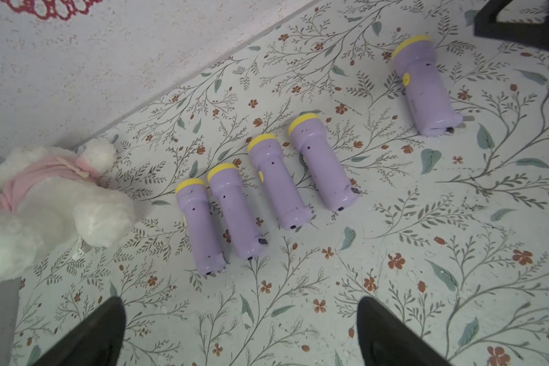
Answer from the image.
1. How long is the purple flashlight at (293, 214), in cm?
12.1 centimeters
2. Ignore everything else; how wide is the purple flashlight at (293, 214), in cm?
3.7 centimeters
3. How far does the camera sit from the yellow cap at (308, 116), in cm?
31.2 centimeters
